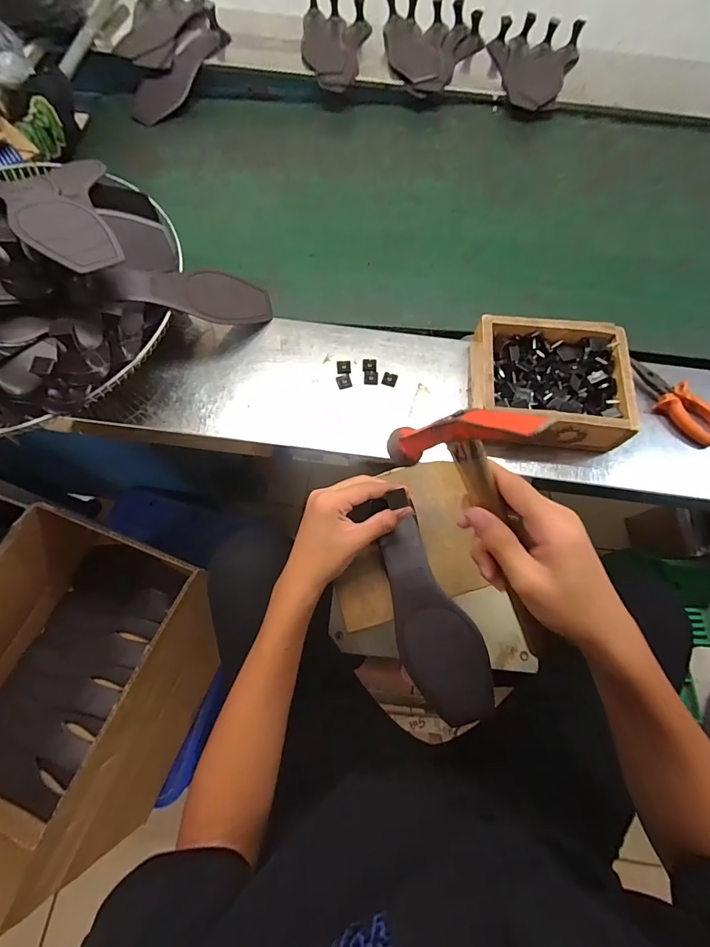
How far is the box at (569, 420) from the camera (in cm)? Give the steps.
Edges: (467, 383), (634, 383)
Real size ≈ 21.0 cm
Size in the image = 634 − 467 = 167 px
Focal length ≈ 410 px
Depth = focal length × real size / size in the image = 410 × 21.0 / 167 = 51.6 cm
